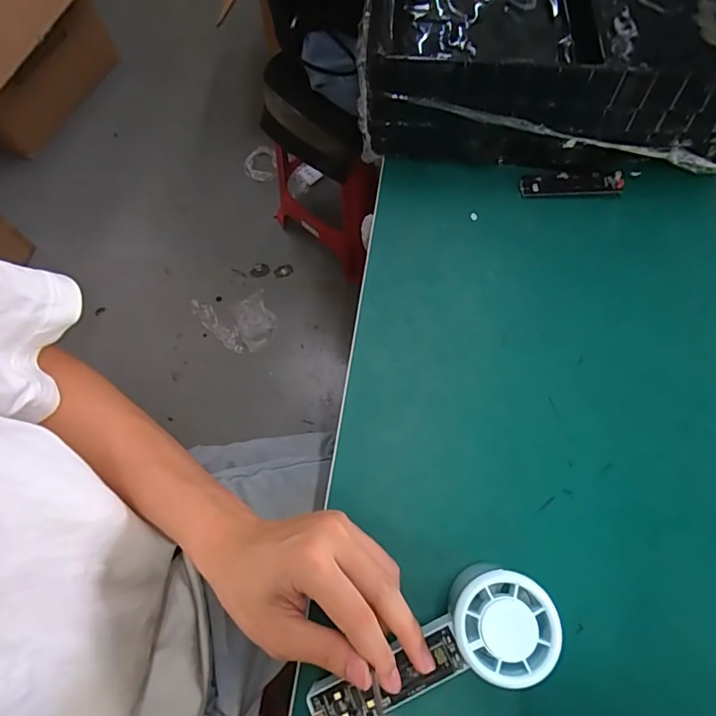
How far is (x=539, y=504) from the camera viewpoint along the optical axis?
341 millimetres

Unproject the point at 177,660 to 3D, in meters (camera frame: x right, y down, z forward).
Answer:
(-0.156, 0.262, 0.403)

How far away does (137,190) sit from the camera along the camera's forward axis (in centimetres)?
152.5

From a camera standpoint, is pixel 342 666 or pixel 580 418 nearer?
pixel 342 666

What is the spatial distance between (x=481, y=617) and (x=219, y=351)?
1014mm

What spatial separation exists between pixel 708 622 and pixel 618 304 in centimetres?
24.0

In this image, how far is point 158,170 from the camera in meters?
1.460

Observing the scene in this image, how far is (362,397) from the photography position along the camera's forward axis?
1.199 feet

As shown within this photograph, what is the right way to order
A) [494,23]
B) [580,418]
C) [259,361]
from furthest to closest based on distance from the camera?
[259,361]
[494,23]
[580,418]

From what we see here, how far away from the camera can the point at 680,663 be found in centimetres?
30.8

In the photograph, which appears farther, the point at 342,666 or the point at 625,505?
the point at 625,505

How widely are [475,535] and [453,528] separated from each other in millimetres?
16

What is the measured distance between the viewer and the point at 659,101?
0.378 meters

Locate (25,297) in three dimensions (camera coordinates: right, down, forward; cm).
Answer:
(-21.8, -4.0, 30.5)

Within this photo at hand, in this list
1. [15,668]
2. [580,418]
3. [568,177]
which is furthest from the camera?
[568,177]

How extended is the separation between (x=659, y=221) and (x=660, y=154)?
0.061 meters

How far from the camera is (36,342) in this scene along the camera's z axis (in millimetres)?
331

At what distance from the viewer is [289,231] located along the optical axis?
122.3 cm

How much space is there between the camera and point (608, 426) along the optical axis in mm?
365

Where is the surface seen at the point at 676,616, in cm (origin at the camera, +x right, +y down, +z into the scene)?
(21.8, 17.7, 31.8)

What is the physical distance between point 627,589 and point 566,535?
52 mm

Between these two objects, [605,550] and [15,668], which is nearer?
[15,668]

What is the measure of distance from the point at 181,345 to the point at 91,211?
0.757 metres
